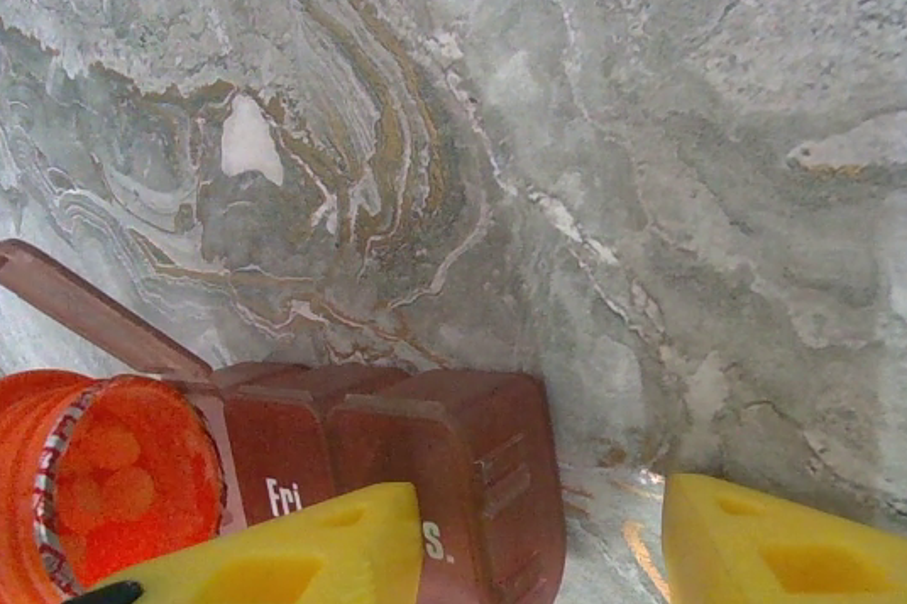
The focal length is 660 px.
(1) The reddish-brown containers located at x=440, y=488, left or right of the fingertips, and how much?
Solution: left: 14mm
